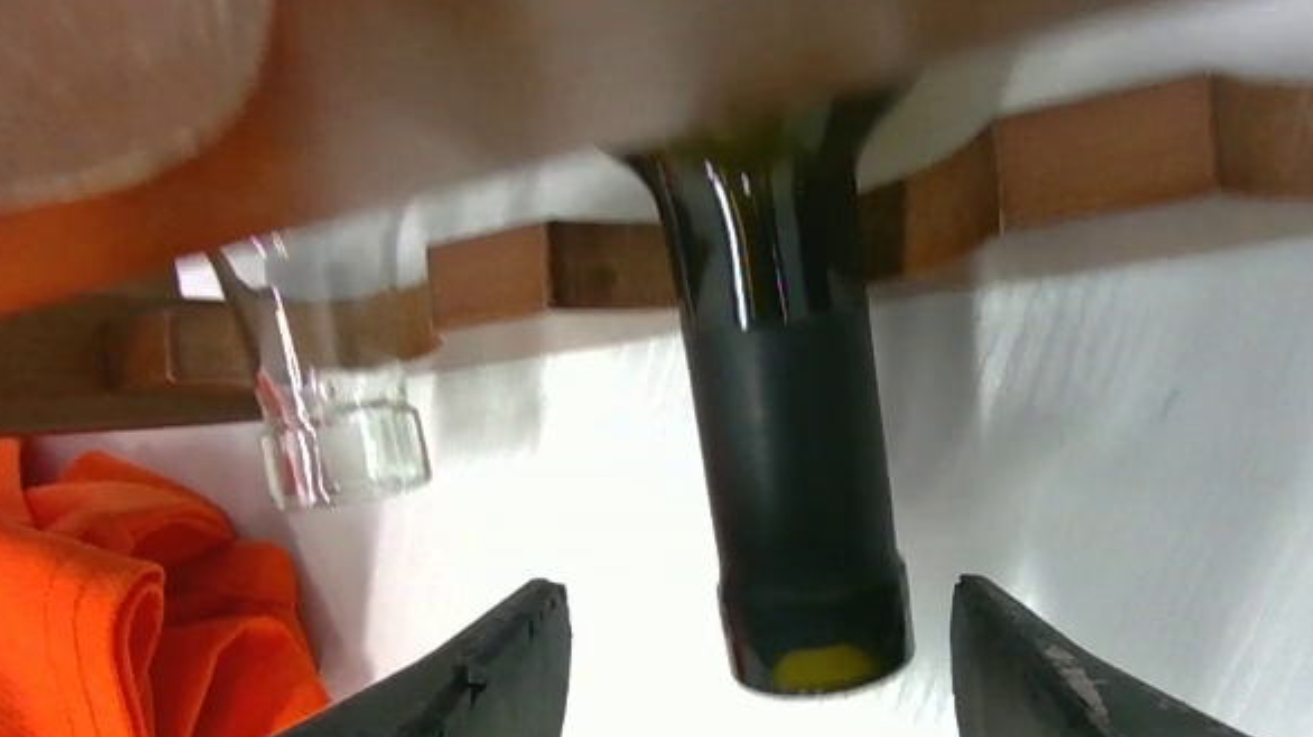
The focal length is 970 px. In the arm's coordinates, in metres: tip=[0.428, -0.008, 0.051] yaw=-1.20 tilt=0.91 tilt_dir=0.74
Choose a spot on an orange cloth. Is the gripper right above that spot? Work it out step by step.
Orange cloth: at (59, 650)
Going straight down, the gripper lands at: (758, 601)
Error right in the image ≈ -0.144 m
Error up in the image ≈ -0.017 m
Image right, in the arm's axes = (cos(yaw), sin(yaw)) = (cos(-1.20), sin(-1.20)) = (0.362, -0.932)
Image up, in the arm's axes = (-sin(yaw), cos(yaw)) = (0.932, 0.362)
Move = error right * image right + error up * image up = -0.144 * (0.362, -0.932) + (-0.017) * (0.932, 0.362) = (-0.068, 0.128) m
New position = tip + move = (0.428, -0.008) + (-0.068, 0.128) = (0.360, 0.120) m
Length of the move = sqrt((-0.068)^2 + 0.128^2) = 0.145 m
Lined up (within 0.02 m)? 0.145 >= 0.02, so no
